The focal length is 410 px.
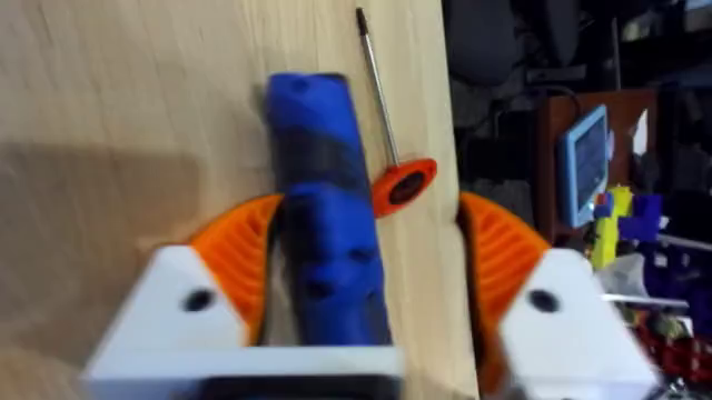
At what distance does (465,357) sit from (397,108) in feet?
0.787

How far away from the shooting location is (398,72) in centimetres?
28.7

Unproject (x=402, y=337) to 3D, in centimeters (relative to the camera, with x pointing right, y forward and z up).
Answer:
(3.1, 30.2, -10.6)

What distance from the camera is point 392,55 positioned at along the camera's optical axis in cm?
28.1

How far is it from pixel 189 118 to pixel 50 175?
0.183ft

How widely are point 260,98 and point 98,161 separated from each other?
0.079 m

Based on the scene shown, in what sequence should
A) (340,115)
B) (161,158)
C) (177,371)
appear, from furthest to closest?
(340,115)
(161,158)
(177,371)

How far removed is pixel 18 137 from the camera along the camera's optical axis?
13.6 cm

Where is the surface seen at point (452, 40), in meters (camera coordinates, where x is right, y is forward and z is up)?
(0.256, 1.140, 0.431)

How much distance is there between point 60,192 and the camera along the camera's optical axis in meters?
0.145

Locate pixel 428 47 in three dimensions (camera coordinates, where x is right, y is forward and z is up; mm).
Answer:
(52, 313, 113)

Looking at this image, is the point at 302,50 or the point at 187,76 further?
the point at 302,50

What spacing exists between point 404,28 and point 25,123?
230 millimetres

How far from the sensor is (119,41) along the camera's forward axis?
156mm

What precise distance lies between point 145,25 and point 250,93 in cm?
5.3

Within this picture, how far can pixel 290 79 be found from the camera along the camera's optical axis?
0.637ft

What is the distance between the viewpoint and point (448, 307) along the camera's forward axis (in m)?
0.350

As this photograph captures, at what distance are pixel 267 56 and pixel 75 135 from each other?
0.095 m

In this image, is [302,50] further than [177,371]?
Yes

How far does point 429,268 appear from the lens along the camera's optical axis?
32.5 centimetres

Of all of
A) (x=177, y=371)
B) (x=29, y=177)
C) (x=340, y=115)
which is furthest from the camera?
(x=340, y=115)

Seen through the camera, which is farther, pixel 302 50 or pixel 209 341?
pixel 302 50

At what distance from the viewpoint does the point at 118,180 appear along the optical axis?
158mm
